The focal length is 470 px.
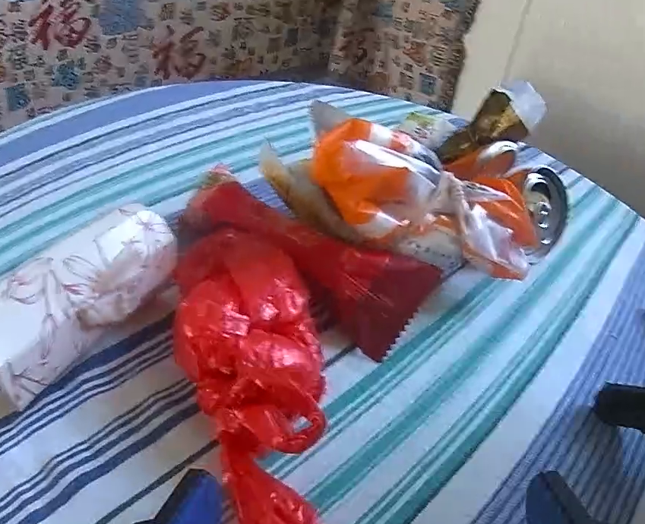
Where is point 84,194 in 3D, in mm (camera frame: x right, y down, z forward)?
(-135, -42, 240)

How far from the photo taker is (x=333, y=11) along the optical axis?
1024mm

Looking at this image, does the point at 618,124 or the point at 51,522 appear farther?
the point at 618,124

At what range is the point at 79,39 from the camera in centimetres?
69.9

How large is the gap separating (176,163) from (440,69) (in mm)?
829

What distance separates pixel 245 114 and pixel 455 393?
0.877ft

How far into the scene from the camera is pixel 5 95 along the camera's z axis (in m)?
0.660

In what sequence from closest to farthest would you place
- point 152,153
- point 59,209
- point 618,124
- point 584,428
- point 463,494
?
point 463,494 → point 584,428 → point 59,209 → point 152,153 → point 618,124

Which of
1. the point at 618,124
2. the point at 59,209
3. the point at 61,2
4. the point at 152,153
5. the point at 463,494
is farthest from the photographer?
the point at 618,124

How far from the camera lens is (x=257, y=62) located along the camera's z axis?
0.994m

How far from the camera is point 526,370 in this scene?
0.567 ft

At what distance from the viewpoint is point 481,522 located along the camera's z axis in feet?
0.395

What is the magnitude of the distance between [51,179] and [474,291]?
252mm

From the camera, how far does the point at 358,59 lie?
3.496ft

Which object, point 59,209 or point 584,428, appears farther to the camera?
point 59,209

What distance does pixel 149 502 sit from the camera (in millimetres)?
117

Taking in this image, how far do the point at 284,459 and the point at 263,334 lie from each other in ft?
0.129

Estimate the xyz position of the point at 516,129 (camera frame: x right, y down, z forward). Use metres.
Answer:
(0.115, -0.085, 0.262)

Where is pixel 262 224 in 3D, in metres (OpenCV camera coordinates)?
(-0.024, -0.015, 0.184)

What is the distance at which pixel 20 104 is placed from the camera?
0.690 meters

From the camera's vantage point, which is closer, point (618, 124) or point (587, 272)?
point (587, 272)

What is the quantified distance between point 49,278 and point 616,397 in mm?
205

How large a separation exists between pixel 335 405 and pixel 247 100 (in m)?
0.291
